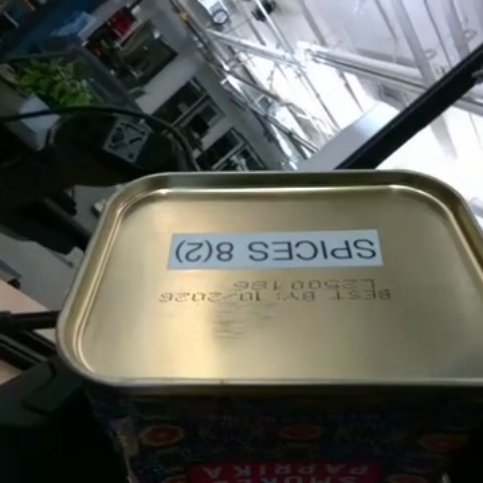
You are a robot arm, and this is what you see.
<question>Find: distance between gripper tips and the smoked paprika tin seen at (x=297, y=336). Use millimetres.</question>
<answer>43</answer>
